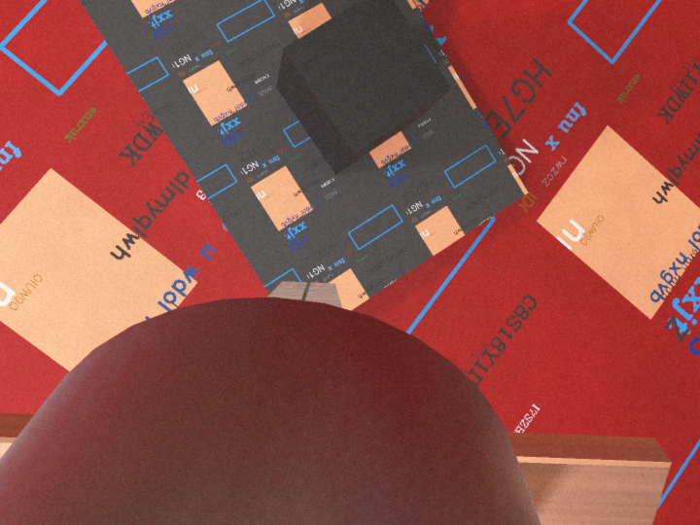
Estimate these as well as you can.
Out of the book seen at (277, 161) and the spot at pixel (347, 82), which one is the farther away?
the book seen at (277, 161)
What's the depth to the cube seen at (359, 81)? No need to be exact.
242 millimetres
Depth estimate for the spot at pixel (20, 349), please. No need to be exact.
273 millimetres
